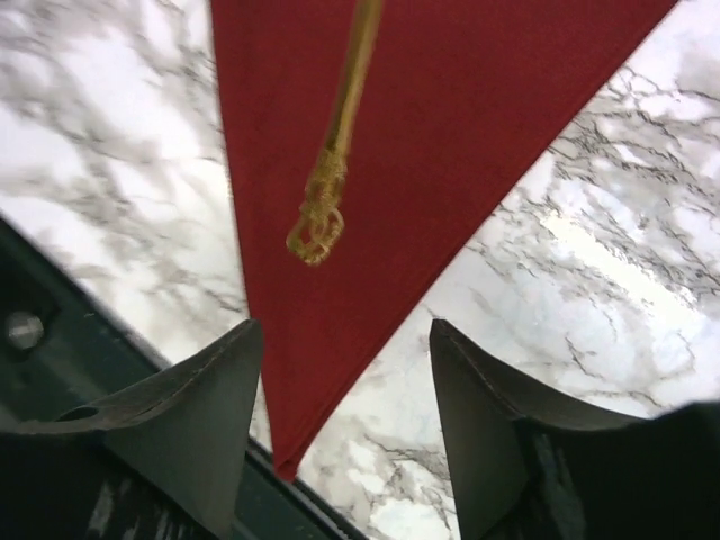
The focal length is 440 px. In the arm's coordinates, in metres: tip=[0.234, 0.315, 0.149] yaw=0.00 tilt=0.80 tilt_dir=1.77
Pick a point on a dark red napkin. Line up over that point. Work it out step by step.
Dark red napkin: pixel (476, 81)
Going straight down, the gripper lands at: (397, 284)
Error right in the picture ≈ 0.047 m
Error up in the picture ≈ 0.120 m
Picture right, in the arm's axes = (cos(yaw), sin(yaw)) = (cos(0.00), sin(0.00)) = (1.000, 0.000)
Picture up, in the arm's axes = (-sin(yaw), cos(yaw)) = (0.000, 1.000)
Move = error right × picture right + error up × picture up = 0.047 × (1.000, 0.000) + 0.120 × (0.000, 1.000) = (0.047, 0.120) m
Target = tip + move = (0.234, 0.315) + (0.047, 0.120) = (0.281, 0.435) m
Length of the move = √(0.047² + 0.120²) = 0.129 m
Lined up already (within 0.02 m)? 0.129 ≥ 0.02, so no
